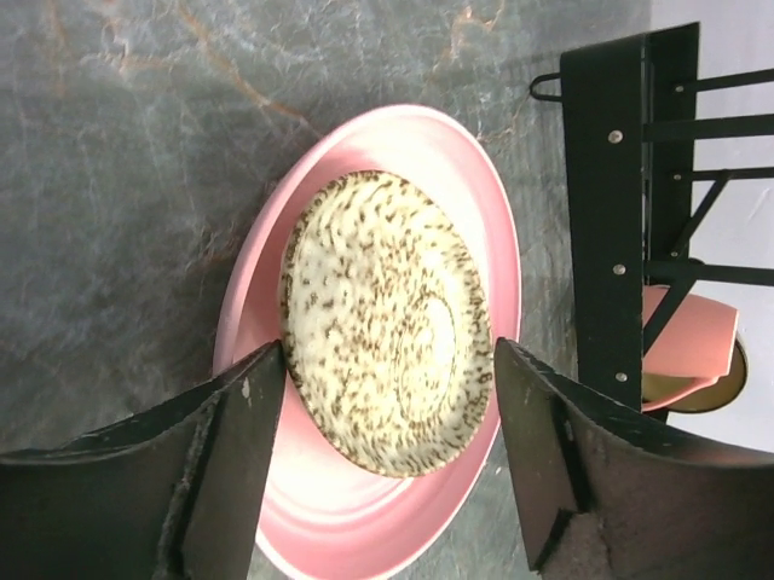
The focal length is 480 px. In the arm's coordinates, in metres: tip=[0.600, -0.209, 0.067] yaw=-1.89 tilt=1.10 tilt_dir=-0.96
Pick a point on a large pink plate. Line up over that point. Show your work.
Large pink plate: at (336, 522)
Spot straight below the gripper: (332, 340)
Offset right in the picture ≈ 0.018 m
Offset up in the picture ≈ -0.082 m
Picture right, in the arm's axes = (cos(yaw), sin(yaw)) = (cos(-1.89), sin(-1.89)) = (-0.314, -0.949)
Picture up, in the arm's axes = (-sin(yaw), cos(yaw)) = (0.949, -0.314)
Move = offset right * picture right + offset up * picture up = 0.018 * (-0.314, -0.949) + (-0.082) * (0.949, -0.314) = (-0.083, 0.009) m
New position = tip + move = (0.600, -0.209) + (-0.083, 0.009) = (0.517, -0.200) m
Distance to move = sqrt((-0.083)^2 + 0.009^2) = 0.083 m
Lined up before moving (within 0.02 m)? 0.083 >= 0.02, so no
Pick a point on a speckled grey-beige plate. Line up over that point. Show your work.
Speckled grey-beige plate: at (388, 341)
Spot straight below the gripper: (332, 340)
Offset right in the picture ≈ 0.037 m
Offset up in the picture ≈ -0.006 m
Picture right, in the arm's axes = (cos(yaw), sin(yaw)) = (cos(-1.89), sin(-1.89)) = (-0.314, -0.949)
Picture up, in the arm's axes = (-sin(yaw), cos(yaw)) = (0.949, -0.314)
Move = offset right * picture right + offset up * picture up = 0.037 * (-0.314, -0.949) + (-0.006) * (0.949, -0.314) = (-0.017, -0.033) m
New position = tip + move = (0.600, -0.209) + (-0.017, -0.033) = (0.583, -0.242) m
Distance to move = sqrt((-0.017)^2 + (-0.033)^2) = 0.037 m
Lined up before moving (within 0.02 m)? 0.037 >= 0.02, so no
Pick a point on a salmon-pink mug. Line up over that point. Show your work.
Salmon-pink mug: at (694, 344)
Spot straight below the gripper: (332, 340)
Offset right in the picture ≈ 0.347 m
Offset up in the picture ≈ -0.046 m
Picture right, in the arm's axes = (cos(yaw), sin(yaw)) = (cos(-1.89), sin(-1.89)) = (-0.314, -0.949)
Picture up, in the arm's axes = (-sin(yaw), cos(yaw)) = (0.949, -0.314)
Move = offset right * picture right + offset up * picture up = 0.347 * (-0.314, -0.949) + (-0.046) * (0.949, -0.314) = (-0.153, -0.315) m
New position = tip + move = (0.600, -0.209) + (-0.153, -0.315) = (0.447, -0.524) m
Distance to move = sqrt((-0.153)^2 + (-0.315)^2) = 0.350 m
Lined up before moving (within 0.02 m)? 0.350 >= 0.02, so no
